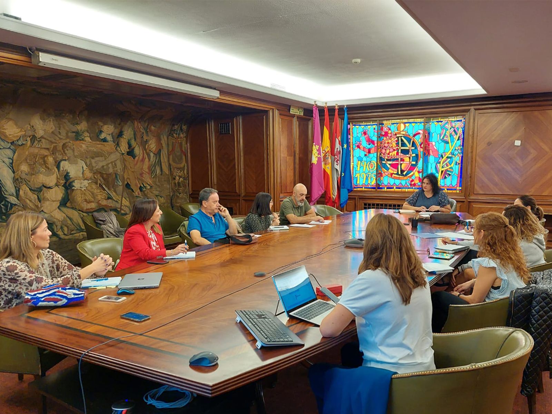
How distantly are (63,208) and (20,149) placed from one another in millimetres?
946

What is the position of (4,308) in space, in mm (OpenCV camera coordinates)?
(-1459, 545, 2257)

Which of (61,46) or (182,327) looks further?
(61,46)

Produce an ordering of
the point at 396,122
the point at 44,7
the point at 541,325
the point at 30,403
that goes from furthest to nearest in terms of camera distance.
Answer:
the point at 396,122
the point at 44,7
the point at 30,403
the point at 541,325

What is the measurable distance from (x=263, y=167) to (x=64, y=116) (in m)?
3.19

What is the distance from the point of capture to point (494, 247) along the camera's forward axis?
2.46 m

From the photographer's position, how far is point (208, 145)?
780 cm

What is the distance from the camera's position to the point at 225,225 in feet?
14.2

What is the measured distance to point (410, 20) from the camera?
4066 mm

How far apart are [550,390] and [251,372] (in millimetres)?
2298

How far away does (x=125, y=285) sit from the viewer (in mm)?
2399

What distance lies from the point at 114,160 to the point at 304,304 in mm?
5234

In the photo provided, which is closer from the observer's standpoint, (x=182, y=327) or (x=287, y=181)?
(x=182, y=327)

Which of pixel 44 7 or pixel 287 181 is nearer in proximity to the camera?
pixel 44 7

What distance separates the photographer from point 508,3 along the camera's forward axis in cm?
270

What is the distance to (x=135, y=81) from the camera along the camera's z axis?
4.81 meters

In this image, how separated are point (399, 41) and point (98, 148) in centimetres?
447

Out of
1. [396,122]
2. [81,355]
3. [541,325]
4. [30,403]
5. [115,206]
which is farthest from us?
[396,122]

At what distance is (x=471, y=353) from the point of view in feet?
5.87

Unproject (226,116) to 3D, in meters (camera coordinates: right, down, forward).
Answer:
(-0.91, -1.67, 7.59)

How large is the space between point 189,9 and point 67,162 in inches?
122

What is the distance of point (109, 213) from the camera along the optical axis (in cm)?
601

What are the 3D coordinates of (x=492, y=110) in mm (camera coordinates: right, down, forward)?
(3645, -1623, 6806)
